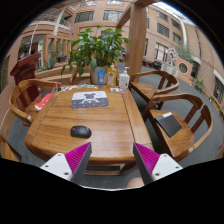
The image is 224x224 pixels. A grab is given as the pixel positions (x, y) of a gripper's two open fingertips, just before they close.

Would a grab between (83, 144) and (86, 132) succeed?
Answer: No

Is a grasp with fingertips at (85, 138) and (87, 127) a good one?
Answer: Yes

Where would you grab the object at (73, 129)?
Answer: [[78, 140], [82, 125]]

